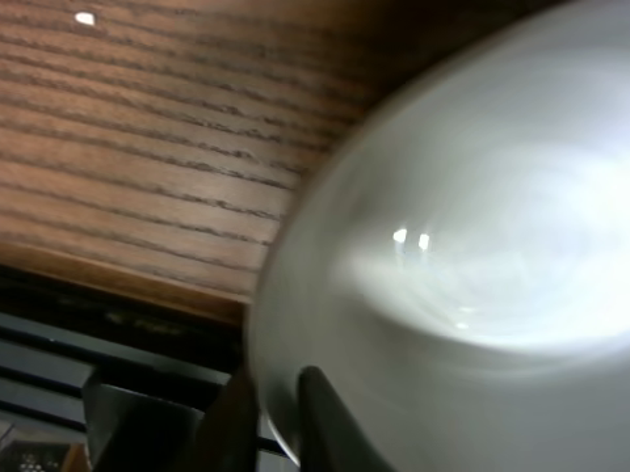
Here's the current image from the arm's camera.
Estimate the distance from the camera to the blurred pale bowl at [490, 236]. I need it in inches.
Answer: The blurred pale bowl at [490, 236] sits about 4.5 inches away.
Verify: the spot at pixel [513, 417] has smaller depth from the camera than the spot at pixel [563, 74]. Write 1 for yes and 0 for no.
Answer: 0
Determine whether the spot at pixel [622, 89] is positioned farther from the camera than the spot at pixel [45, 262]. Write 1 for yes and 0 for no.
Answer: 0
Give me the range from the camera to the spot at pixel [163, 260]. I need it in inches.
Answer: Close to 5.0 inches.
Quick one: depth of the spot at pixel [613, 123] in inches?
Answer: About 3.9 inches.
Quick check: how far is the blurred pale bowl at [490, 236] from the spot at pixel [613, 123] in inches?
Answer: They're about 1.4 inches apart.
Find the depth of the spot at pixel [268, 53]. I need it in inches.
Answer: Estimated at 3.8 inches.
